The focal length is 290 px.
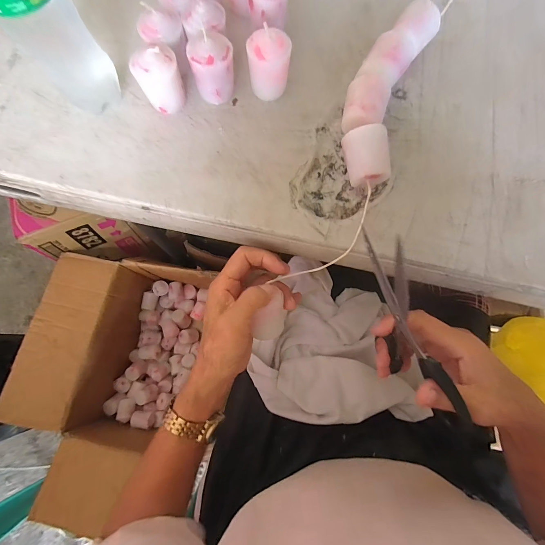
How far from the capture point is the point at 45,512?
52.5cm

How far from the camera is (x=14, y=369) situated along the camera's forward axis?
0.580 meters

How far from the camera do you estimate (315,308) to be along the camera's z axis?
1.265ft

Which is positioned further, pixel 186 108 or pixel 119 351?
pixel 119 351

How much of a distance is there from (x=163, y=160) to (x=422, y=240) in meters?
0.246

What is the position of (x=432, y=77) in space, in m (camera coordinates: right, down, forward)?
(0.161, -0.197, 0.291)

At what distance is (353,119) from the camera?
252 mm

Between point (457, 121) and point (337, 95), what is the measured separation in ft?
0.390

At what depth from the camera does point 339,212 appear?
0.879 ft

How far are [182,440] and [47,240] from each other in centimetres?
57.0

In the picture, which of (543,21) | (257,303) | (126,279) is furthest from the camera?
(126,279)

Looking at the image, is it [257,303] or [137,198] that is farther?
[137,198]

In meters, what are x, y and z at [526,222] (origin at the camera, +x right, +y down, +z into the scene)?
(0.227, -0.044, 0.257)

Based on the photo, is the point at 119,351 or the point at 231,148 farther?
the point at 119,351

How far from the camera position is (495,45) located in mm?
301

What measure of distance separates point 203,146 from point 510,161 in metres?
0.287

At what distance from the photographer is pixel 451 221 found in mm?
258

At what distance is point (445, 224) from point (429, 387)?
14.1cm

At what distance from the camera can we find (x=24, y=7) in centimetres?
18.2

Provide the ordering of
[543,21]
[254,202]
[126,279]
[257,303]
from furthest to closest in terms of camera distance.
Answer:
[126,279] > [543,21] > [254,202] > [257,303]

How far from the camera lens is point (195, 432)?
0.254m

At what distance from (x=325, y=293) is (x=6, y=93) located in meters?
0.407

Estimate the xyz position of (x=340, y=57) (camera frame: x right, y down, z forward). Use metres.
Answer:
(0.069, -0.218, 0.293)
